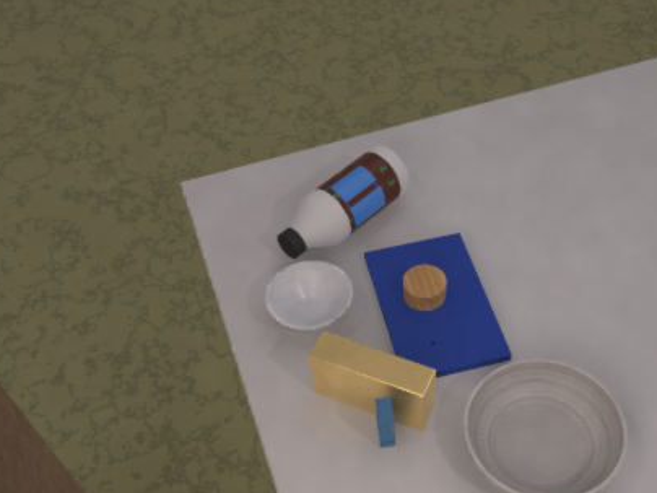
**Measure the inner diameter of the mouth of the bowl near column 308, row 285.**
8 centimeters

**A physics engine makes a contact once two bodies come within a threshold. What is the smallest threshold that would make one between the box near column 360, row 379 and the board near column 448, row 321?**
1 centimeter

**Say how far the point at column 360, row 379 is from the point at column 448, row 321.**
13 centimeters

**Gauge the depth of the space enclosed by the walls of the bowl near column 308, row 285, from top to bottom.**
3 centimeters

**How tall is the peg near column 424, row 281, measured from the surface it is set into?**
2 centimeters

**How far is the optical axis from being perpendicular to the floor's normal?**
47 deg

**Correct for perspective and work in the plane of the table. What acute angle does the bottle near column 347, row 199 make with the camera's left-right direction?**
44 deg

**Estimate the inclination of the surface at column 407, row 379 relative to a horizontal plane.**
1 deg

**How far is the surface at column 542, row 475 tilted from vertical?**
89 deg

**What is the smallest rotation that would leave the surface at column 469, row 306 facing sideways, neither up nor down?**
90 deg

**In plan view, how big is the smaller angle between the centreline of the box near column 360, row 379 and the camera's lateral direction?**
26 deg

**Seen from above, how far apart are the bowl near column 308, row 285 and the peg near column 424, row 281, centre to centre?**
11 centimeters

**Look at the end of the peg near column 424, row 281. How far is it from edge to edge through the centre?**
4 centimeters

